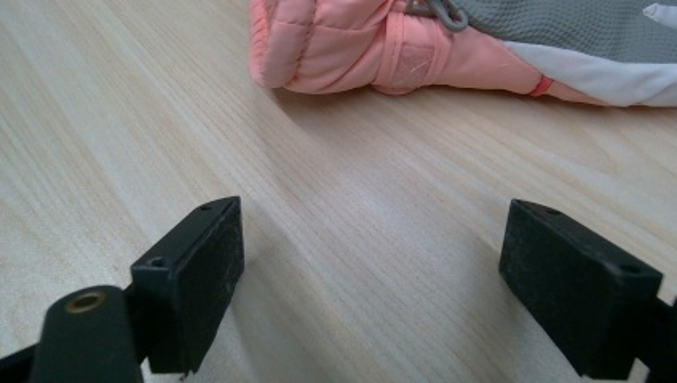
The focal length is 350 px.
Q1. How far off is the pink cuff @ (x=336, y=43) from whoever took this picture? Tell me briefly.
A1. It's roughly 0.103 m from the lens.

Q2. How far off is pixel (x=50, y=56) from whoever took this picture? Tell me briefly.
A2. It's roughly 0.150 m from the lens.

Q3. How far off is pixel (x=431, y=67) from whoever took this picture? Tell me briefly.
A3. It's roughly 0.120 m from the lens.

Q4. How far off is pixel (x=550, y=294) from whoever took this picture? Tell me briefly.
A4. It's roughly 0.072 m from the lens.

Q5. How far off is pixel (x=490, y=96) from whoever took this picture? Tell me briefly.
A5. It's roughly 0.138 m from the lens.

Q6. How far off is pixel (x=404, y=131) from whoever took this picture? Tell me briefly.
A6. It's roughly 0.129 m from the lens.

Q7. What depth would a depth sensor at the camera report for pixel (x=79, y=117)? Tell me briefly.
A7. Approximately 0.133 m.

